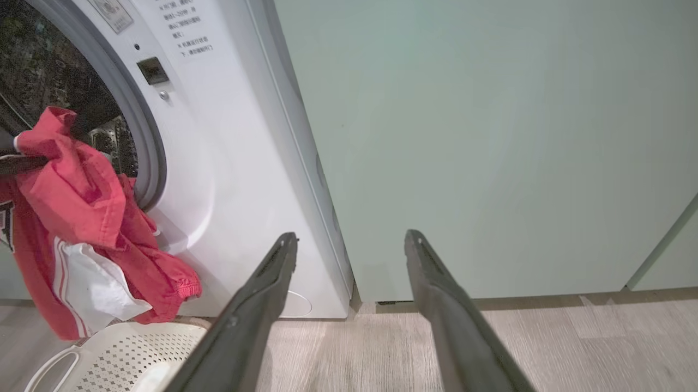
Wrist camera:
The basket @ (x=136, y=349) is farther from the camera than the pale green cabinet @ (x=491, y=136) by 241 mm.
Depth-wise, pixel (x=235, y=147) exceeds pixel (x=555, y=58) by 71 mm.
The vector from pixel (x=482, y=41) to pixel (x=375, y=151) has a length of 127 mm.
